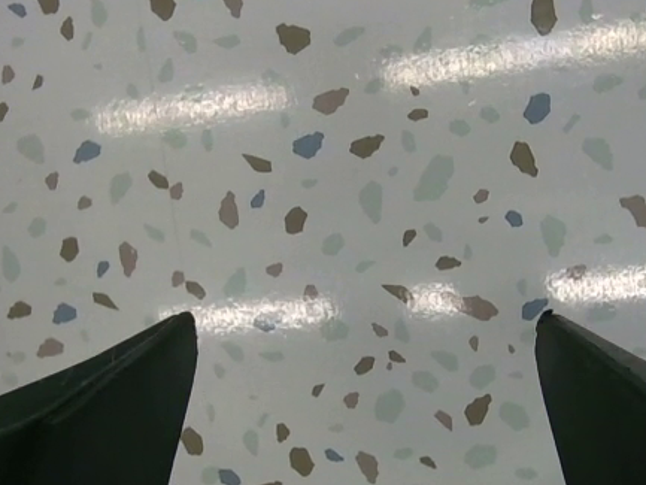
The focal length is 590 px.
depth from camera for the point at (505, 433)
Approx. 31.7 cm

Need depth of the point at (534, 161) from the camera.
Approx. 29.3 cm

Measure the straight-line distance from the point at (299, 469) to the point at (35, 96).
Approx. 27.2 cm

